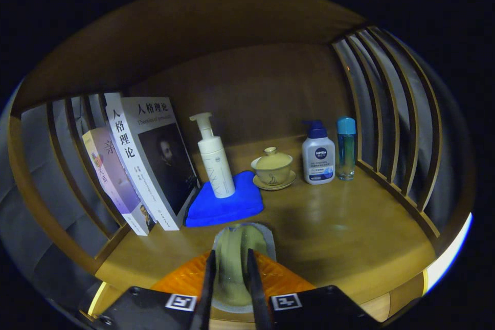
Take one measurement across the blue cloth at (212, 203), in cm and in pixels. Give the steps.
Physical size ≈ 12.8 cm
Opposite edges: (188, 211), (258, 190)
Apparent size = sqrt((258 - 188)^2 + (211 - 190)^2) = 73 px
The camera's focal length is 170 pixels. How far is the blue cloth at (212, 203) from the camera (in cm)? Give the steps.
Depth = focal length * physical size / apparent size = 170 * 12.8 / 73 = 29.8 cm
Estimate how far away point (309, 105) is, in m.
0.29
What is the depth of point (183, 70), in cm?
28.4
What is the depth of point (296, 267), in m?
0.16
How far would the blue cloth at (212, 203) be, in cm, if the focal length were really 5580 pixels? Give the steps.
Depth = focal length * physical size / apparent size = 5580 * 12.8 / 73 = 978.4 cm
